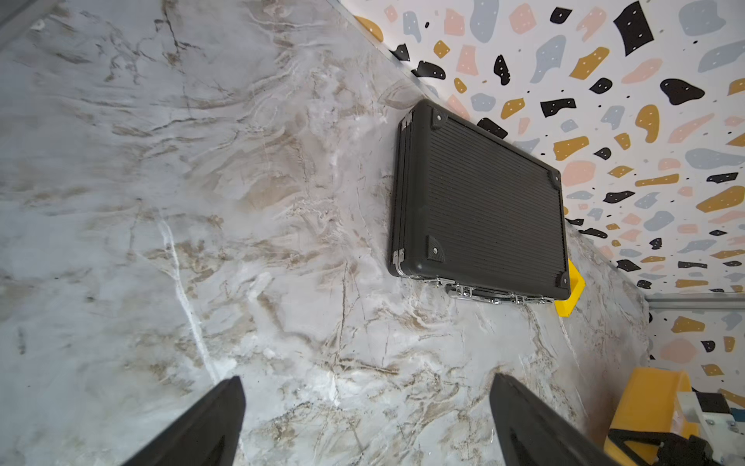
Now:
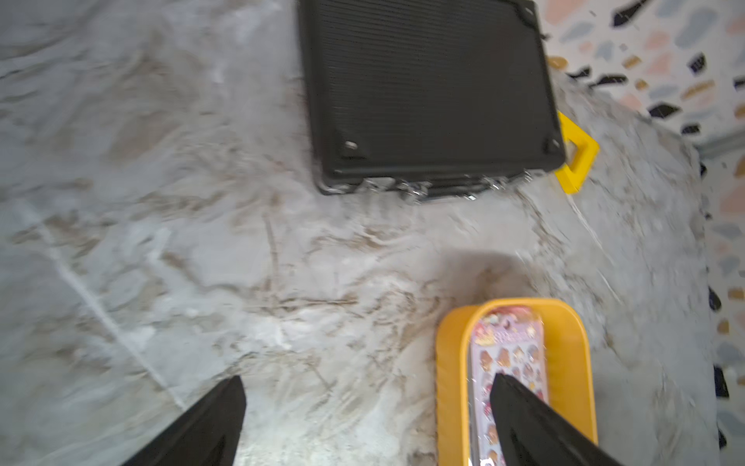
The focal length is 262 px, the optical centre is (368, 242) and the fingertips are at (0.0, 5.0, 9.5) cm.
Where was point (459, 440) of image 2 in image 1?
out of view
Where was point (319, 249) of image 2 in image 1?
[377, 319]
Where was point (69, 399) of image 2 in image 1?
[149, 415]
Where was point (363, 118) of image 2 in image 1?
[445, 231]
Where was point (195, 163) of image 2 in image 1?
[302, 224]
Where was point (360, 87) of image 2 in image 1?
[446, 207]
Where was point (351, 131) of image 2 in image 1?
[437, 240]
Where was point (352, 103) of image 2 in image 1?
[439, 218]
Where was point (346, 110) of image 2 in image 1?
[435, 223]
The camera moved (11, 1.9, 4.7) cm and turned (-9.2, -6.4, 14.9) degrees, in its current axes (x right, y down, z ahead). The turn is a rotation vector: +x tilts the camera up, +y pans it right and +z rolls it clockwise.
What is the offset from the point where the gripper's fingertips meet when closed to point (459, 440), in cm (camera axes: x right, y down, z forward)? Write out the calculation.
Match in image 1: out of view, so can't triangulate
Depth ~ 24.4 cm
Right of the camera ~ 8.5 cm
Down from the camera ~ 17.3 cm
Offset = (right, down, depth) - fingertips = (8.5, 17.3, 24.4) - (0.0, 5.0, 9.5) = (8.5, 12.3, 14.9) cm
Between the fingers? no
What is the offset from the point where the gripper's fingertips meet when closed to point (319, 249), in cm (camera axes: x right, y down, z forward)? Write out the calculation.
Match in image 1: (377, 319)
Lens distortion: small
Without the rotation = (377, 319) rotated by (9.2, 6.4, -14.9) degrees = (419, 268)
Disparity in x = 419 - 319 = 100 px
Pixels from centre = 419 - 368 = 51 px
Depth = (focal length * move right - pixels from centre * move ahead) / disparity = (262 * 11 - 51 * 4.7) / 100 = (2882 - 239.7) / 100 = 2642.3 / 100 = 26.4 cm
Right of the camera = (x - centre x) * depth / focal length = (319 - 368) * 26.4 / 262 = -4.9 cm
Down from the camera = (y - centre y) * depth / focal length = (249 - 242) * 26.4 / 262 = 0.7 cm
Offset = (right, down, depth) - fingertips = (-4.9, 0.7, 26.4) - (0.0, 5.0, 9.5) = (-4.9, -4.3, 16.9) cm
Between the fingers? no
